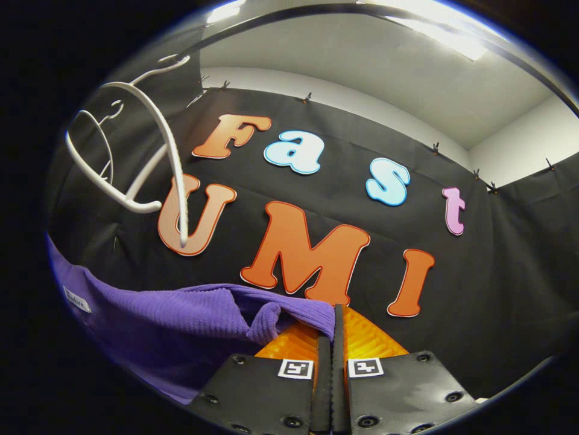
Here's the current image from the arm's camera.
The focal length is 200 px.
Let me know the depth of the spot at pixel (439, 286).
approx. 55.2cm
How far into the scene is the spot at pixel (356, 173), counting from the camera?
approx. 75.7cm
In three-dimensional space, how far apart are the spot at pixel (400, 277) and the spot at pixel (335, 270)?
approx. 24.2cm
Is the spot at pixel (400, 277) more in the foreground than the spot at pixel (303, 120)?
yes
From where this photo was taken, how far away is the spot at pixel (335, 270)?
approx. 56.7cm
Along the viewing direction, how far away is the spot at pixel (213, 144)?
approx. 80.3cm
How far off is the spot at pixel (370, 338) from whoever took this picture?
approx. 7.9cm
